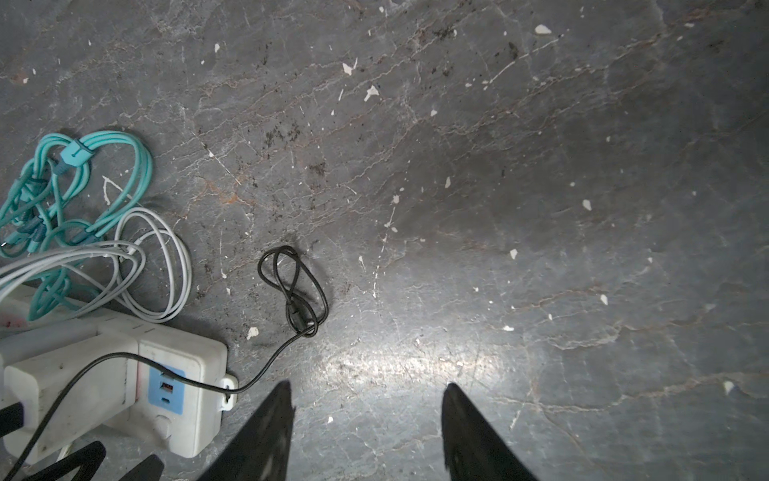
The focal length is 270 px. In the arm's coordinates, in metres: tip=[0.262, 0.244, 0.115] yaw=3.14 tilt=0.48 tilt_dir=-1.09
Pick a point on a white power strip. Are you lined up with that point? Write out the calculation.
White power strip: pixel (174, 413)
Where the gripper would land: (400, 307)
Error right in the picture ≈ -0.171 m
Error up in the picture ≈ -0.079 m
Picture right, in the arm's axes = (cos(yaw), sin(yaw)) = (cos(3.14), sin(3.14)) = (-1.000, 0.002)
Picture up, in the arm's axes = (-sin(yaw), cos(yaw)) = (-0.002, -1.000)
Move = error right * picture right + error up * picture up = -0.171 * (-1.000, 0.002) + (-0.079) * (-0.002, -1.000) = (0.171, 0.079) m
New position = tip + move = (0.262, 0.244) + (0.171, 0.079) = (0.433, 0.323) m
Length of the move = sqrt(0.171^2 + 0.079^2) = 0.188 m
Lined up (within 0.02 m)? 0.188 >= 0.02, so no
